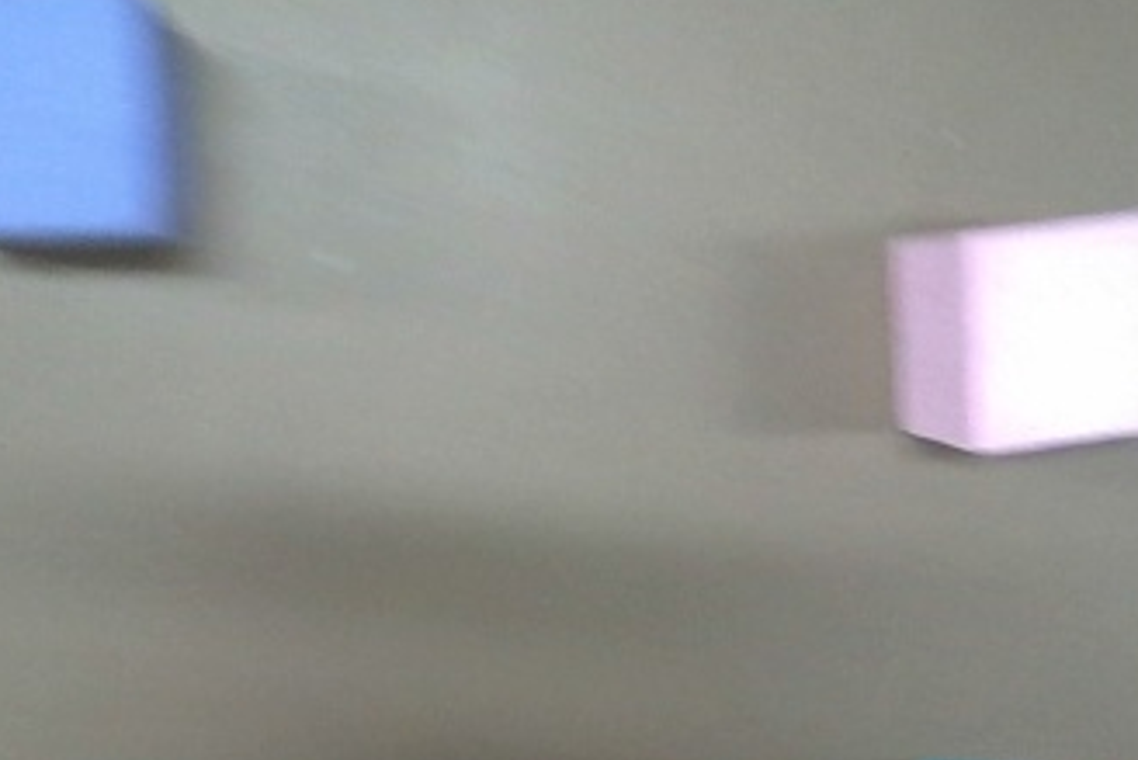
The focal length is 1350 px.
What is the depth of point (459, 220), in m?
0.40
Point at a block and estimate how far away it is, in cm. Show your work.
Pixel: (1046, 334)
Edge pixels: (1032, 222), (1059, 446)
Apparent size = sqrt((1059 - 1032)**2 + (446 - 222)**2) = 226 px
Physical size ~ 6.2 cm
Distance from the camera = focal length * physical size / apparent size = 1350 * 6.2 / 226 = 37.0 cm
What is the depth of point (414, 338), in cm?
40.8
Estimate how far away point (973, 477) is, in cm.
43.5
